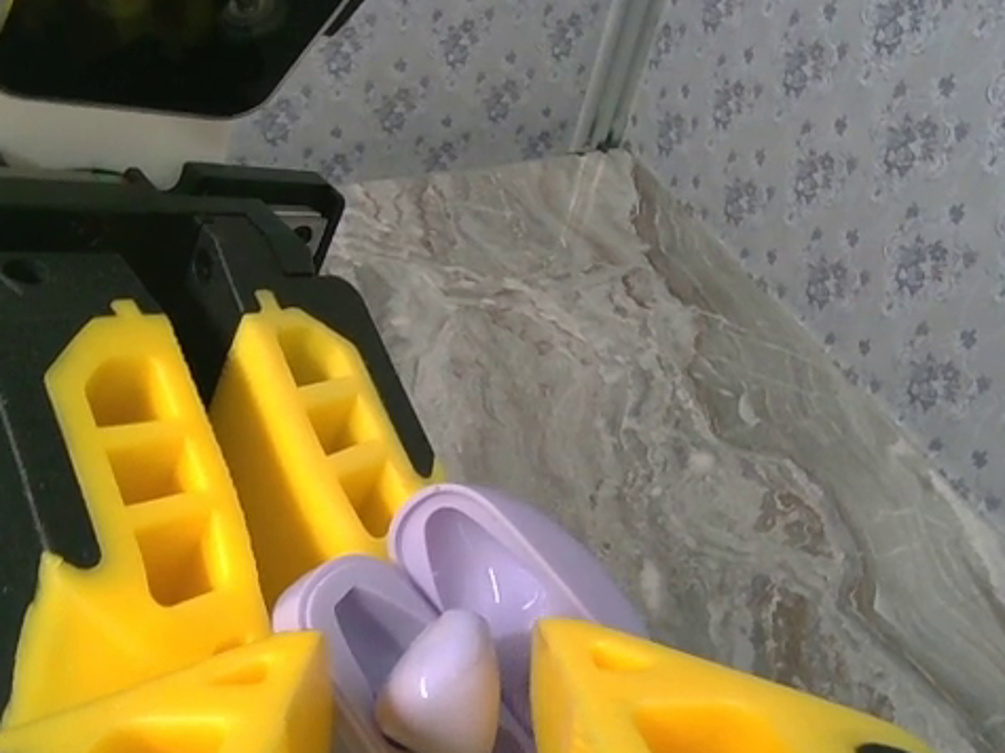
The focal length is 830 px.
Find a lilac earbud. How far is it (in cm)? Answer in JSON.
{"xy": [441, 696], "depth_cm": 8.9}
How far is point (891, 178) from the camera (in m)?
0.604
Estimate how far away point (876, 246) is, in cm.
62.5
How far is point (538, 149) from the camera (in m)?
0.906
